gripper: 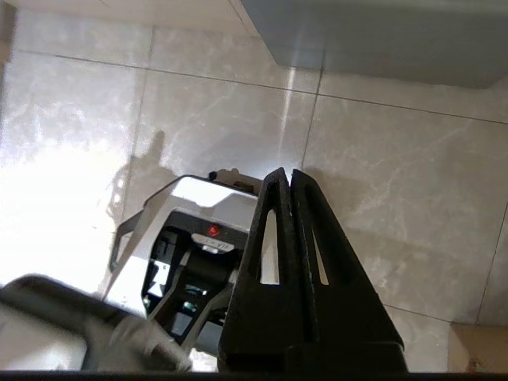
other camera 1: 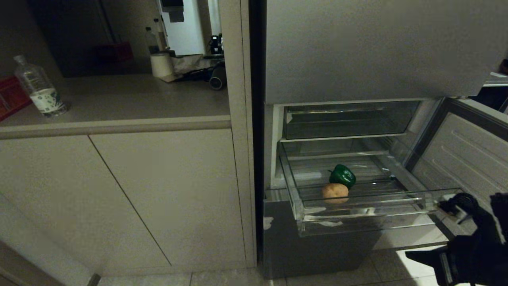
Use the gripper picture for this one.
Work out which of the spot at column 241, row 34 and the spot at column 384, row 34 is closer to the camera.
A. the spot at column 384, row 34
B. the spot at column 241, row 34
A.
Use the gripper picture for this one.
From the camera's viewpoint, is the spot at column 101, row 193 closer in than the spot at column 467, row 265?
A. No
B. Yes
A.
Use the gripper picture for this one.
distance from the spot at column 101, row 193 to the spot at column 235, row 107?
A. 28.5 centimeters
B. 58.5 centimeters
B.
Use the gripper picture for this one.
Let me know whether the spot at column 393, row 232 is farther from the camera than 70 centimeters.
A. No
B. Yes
B.
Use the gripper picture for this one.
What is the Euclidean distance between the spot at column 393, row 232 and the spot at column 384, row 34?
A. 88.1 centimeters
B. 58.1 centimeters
B.
